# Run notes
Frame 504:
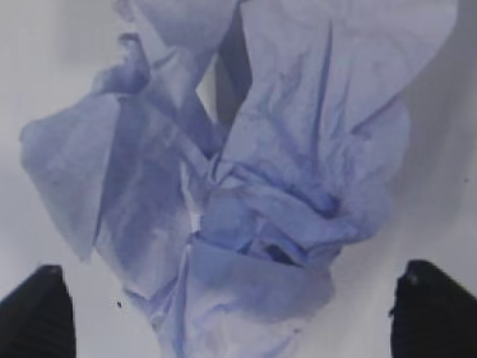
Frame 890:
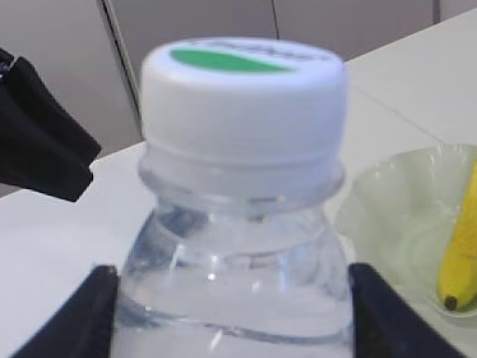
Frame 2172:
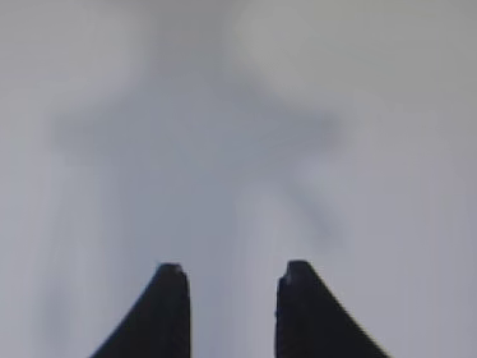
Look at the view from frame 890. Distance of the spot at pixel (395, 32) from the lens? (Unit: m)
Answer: About 1.773 meters.
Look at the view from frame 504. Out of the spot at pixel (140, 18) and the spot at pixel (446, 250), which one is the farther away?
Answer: That's the spot at pixel (446, 250).
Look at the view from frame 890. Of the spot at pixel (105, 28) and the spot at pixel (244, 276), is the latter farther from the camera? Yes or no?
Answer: no
